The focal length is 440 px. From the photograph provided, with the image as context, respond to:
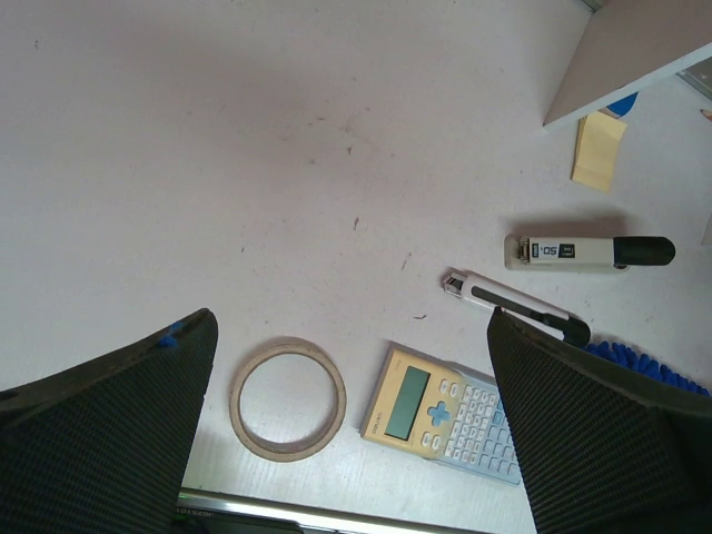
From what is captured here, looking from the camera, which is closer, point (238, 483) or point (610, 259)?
point (238, 483)

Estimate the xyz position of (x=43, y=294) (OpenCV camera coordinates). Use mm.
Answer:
(-220, 20, 304)

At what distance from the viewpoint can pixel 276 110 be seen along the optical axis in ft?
1.177

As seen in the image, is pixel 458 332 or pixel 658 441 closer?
pixel 658 441

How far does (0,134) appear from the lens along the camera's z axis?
0.301 metres

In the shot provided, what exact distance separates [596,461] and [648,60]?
1.205 feet

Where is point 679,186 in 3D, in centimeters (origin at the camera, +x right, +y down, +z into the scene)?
(36.6, -9.1, 49.0)

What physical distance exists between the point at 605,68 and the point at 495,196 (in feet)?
0.473

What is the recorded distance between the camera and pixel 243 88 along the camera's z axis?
13.84 inches

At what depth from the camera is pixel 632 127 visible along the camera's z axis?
47.3 centimetres

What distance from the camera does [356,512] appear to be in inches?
14.33

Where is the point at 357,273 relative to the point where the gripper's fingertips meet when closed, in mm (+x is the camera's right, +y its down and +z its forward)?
(3, -12, 224)

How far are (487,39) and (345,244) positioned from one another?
0.250m

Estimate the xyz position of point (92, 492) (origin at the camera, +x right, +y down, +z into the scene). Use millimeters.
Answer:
(-48, 41, 79)

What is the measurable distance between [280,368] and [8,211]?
223 mm

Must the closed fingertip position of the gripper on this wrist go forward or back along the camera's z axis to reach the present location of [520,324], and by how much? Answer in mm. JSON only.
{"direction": "back", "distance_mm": 23}

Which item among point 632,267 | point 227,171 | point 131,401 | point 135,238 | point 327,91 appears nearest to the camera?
point 131,401

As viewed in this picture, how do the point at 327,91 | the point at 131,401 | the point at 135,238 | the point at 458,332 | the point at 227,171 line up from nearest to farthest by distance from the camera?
the point at 131,401 → the point at 135,238 → the point at 227,171 → the point at 327,91 → the point at 458,332

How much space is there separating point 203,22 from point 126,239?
182 mm

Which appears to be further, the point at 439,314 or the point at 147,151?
the point at 439,314

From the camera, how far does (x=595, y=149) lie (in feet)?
1.470

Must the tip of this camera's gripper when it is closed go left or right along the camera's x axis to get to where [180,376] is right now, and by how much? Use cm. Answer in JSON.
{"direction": "left", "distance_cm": 4.6}

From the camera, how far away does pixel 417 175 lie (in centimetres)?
39.4

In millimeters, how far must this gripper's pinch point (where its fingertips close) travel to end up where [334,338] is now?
220

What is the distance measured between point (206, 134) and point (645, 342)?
0.483 m

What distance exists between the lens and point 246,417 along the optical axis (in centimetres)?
34.1

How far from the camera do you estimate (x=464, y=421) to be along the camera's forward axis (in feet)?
1.244
